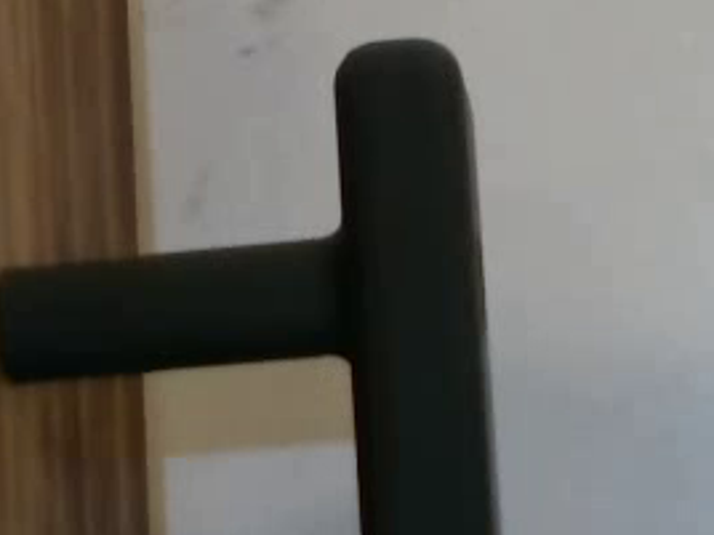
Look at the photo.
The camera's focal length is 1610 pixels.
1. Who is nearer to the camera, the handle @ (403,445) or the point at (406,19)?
handle @ (403,445)
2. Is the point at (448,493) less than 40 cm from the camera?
yes
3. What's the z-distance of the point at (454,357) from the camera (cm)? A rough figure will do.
17
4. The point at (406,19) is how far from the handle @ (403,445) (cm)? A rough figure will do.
11
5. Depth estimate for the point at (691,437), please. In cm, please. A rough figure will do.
24
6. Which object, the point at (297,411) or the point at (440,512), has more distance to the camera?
point at (297,411)
